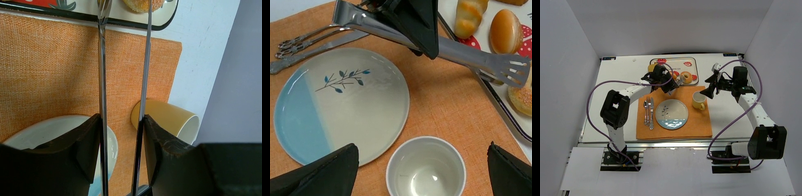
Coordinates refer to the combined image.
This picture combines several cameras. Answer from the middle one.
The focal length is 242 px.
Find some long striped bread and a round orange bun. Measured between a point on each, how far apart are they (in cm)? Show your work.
Long striped bread: pixel (472, 0), depth ≈ 39.3 cm
Round orange bun: pixel (507, 30), depth ≈ 38.3 cm
Difference across the image ≈ 7.6 cm
Depth difference = 39.3 − 38.3 = 1.0 cm
Total distance = √(difference across the image² + depth difference²) = √(7.6² + 1.0²) = 7.7 cm
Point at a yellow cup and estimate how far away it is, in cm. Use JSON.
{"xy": [426, 175], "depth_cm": 33.3}
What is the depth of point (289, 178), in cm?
9.0
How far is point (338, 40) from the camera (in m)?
0.425
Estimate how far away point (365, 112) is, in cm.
37.1
